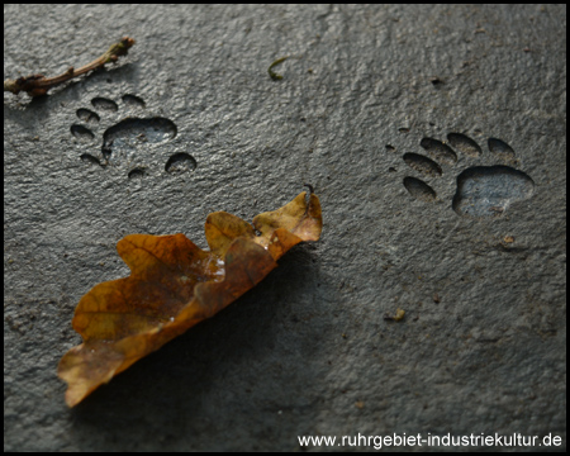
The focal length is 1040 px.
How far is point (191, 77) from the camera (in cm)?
37.5
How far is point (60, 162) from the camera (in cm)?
34.0
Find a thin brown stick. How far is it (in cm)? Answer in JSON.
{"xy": [50, 82], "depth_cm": 36.9}
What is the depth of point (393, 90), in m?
0.367
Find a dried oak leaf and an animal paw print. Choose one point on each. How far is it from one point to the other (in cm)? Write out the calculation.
Dried oak leaf: pixel (177, 289), depth ≈ 29.1 cm
Animal paw print: pixel (473, 179), depth ≈ 33.1 cm
Offset across the image ≈ 9.6 cm
Depth offset = 33.1 - 29.1 = 4.0 cm
Distance = √(offset across the image² + depth offset²) = √(9.6² + 4.0²) = 10.4 cm
